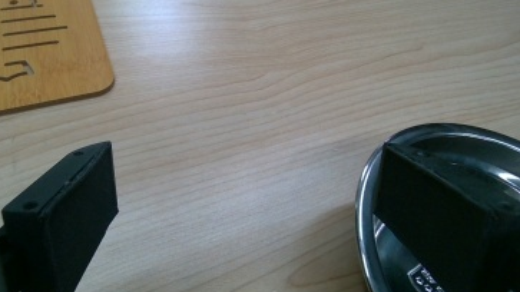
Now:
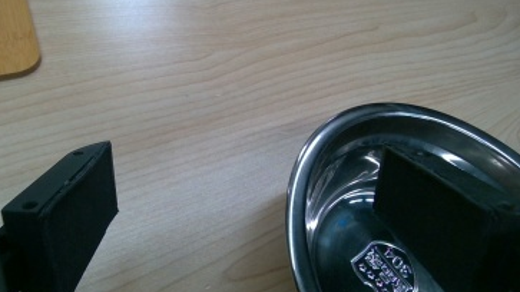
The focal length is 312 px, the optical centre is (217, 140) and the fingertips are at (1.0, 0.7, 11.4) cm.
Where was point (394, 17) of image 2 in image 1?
[438, 37]
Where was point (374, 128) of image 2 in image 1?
[430, 147]
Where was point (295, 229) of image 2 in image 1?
[365, 237]
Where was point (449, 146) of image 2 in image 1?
[505, 165]
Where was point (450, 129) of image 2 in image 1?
[503, 147]
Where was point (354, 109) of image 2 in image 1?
[411, 129]
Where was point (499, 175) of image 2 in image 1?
out of view
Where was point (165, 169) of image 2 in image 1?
[229, 181]
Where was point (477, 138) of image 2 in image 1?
out of view
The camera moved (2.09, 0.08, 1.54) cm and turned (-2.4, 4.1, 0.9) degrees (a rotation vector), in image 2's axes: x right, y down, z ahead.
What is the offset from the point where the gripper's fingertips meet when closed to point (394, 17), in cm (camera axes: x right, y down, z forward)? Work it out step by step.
In image 1: (438, 37)
Lens distortion: small, but the shift is too small to rely on once the turn is undone
Estimated depth ≈ 27.7 cm
Right of the camera ≈ 15.9 cm
Down from the camera ≈ -11.0 cm
Offset = (right, down, depth) − fingertips = (15.9, -11.0, 27.7) − (1.0, 0.7, 11.4) = (14.9, -11.7, 16.3) cm
Is that point where the fingertips would close? no
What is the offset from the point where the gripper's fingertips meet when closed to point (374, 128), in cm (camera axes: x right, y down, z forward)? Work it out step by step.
In image 1: (430, 147)
Lens distortion: small
Without the rotation = (430, 147) rotated by (2.4, -4.1, -0.9) degrees = (399, 131)
Shift in x = 399 − 374 = 25 px
Pixels from centre = 399 − 217 = 182 px
Depth = (focal length × move right − pixels from centre × move ahead) ÷ shift = (312 × 2.09 − 182 × 1.54) ÷ 25 = (652.08 − 280.28) ÷ 25 = 371.8 ÷ 25 = 14.9 cm
Right of the camera = (x − centre x) × depth ÷ focal length = (374 − 217) × 14.9 ÷ 312 = 7.5 cm
Down from the camera = (y − centre y) × depth ÷ focal length = (128 − 140) × 14.9 ÷ 312 = -0.6 cm
Offset = (right, down, depth) − fingertips = (7.5, -0.6, 14.9) − (1.0, 0.7, 11.4) = (6.5, -1.3, 3.5) cm
Is that point where the fingertips would close? no
